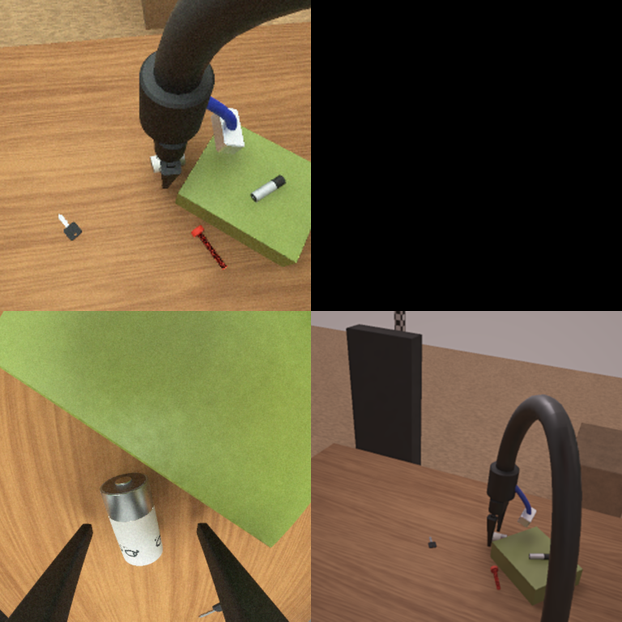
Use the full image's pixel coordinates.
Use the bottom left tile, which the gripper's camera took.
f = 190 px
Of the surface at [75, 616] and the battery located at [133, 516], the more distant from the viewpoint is the surface at [75, 616].
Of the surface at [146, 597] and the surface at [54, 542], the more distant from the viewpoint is the surface at [146, 597].
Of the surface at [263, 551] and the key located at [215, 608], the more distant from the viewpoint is the key located at [215, 608].
